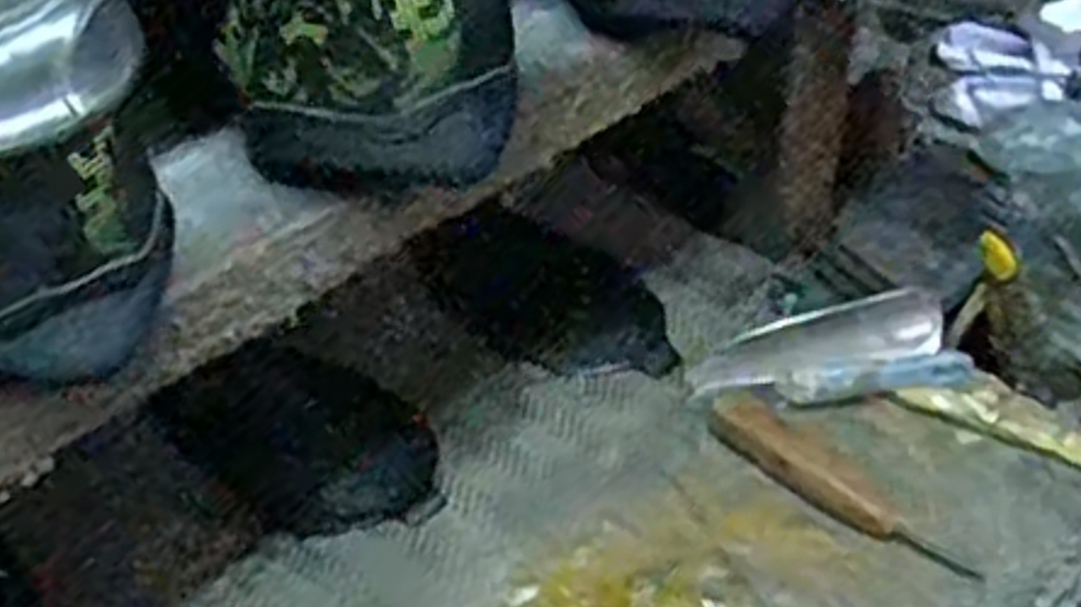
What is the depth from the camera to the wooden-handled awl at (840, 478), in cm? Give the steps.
Edge pixels: (717, 396), (974, 579)
Physical size across the line of sight ≈ 14.6 cm
Apparent size = √((974 - 717)² + (579 - 396)²) = 315 px
Focal length ≈ 1350 px
Depth = focal length · physical size / apparent size = 1350 · 14.6 / 315 = 62.6 cm
